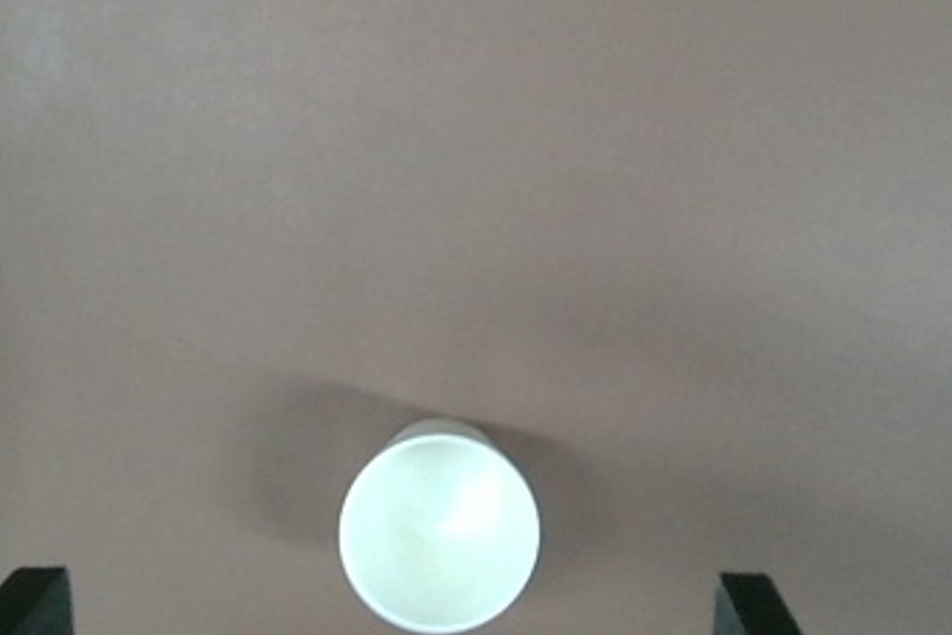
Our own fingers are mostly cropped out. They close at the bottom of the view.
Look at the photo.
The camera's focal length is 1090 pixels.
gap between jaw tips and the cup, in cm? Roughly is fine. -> around 27 centimetres
